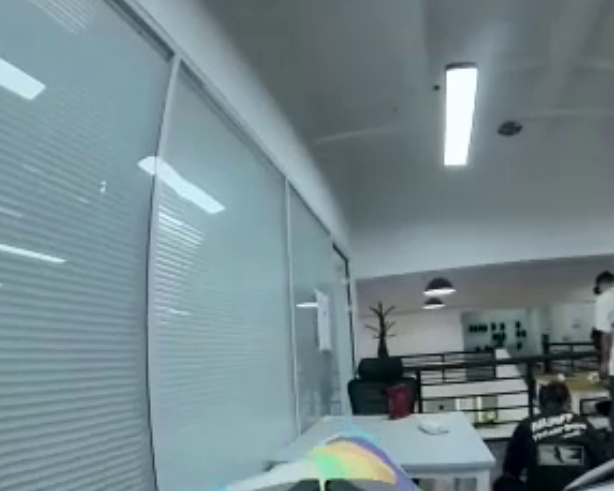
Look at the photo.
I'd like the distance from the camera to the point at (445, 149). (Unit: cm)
It's roughly 261.3 centimeters from the lens.
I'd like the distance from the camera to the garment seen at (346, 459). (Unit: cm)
It's roughly 18.7 centimeters from the lens.
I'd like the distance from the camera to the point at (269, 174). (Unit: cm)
It's roughly 188.0 centimeters from the lens.
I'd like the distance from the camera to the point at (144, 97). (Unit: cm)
It's roughly 98.9 centimeters from the lens.
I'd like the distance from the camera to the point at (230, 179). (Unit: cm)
It's roughly 145.1 centimeters from the lens.
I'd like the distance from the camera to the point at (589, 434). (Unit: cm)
It's roughly 110.1 centimeters from the lens.
